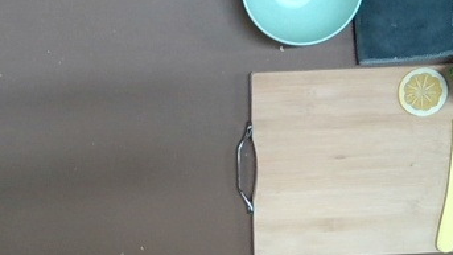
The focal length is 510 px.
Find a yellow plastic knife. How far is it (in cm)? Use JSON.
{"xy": [447, 234], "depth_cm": 63.6}
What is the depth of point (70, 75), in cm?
61.2
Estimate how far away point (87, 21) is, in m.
0.602
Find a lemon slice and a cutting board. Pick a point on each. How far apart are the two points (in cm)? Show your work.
Lemon slice: pixel (423, 89), depth ≈ 60.5 cm
Cutting board: pixel (353, 168), depth ≈ 62.4 cm
Gap in the image plane ≈ 12.4 cm
Depth gap = 62.4 - 60.5 = 1.9 cm
Distance = √(gap in the image plane² + depth gap²) = √(12.4² + 1.9²) = 12.5 cm
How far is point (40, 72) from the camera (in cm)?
61.1
